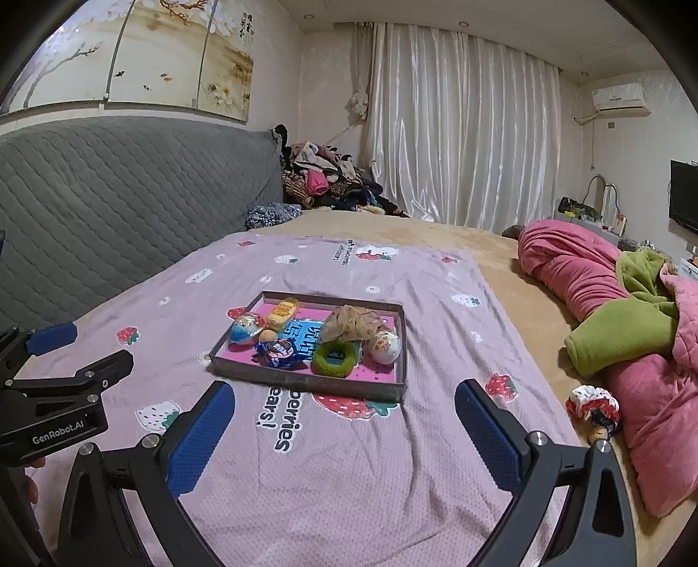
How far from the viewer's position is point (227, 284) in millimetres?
648

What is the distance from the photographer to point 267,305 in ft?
1.868

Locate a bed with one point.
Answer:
(436,244)

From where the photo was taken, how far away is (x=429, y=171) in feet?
7.512

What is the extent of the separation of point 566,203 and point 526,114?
1.103m

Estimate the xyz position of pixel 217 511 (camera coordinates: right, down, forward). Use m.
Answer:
(-0.130, 0.207, 0.184)

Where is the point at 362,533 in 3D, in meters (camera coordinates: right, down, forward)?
(0.015, 0.216, 0.185)

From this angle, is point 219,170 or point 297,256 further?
point 219,170

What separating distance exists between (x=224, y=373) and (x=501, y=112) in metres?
3.160

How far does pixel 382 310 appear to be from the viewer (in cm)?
55.4

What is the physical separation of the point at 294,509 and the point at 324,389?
0.609 ft

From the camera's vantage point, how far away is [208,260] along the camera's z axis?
77.6 centimetres

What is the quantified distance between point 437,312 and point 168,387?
544 mm

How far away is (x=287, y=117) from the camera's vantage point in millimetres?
2119

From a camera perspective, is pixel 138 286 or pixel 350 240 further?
pixel 350 240

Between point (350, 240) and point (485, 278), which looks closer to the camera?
point (485, 278)

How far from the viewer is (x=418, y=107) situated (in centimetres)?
202.3

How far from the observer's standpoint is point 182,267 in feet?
2.371
